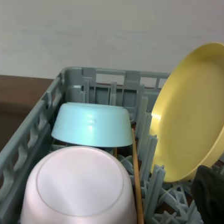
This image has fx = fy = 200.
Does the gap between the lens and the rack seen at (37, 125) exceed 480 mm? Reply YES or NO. NO.
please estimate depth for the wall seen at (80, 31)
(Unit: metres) 0.549 m.
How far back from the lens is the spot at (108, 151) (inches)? 10.0 in.
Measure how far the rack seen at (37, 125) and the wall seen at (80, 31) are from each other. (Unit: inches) 14.4 in.
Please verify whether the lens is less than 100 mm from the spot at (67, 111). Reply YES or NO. NO.
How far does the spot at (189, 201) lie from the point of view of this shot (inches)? 11.2 in.
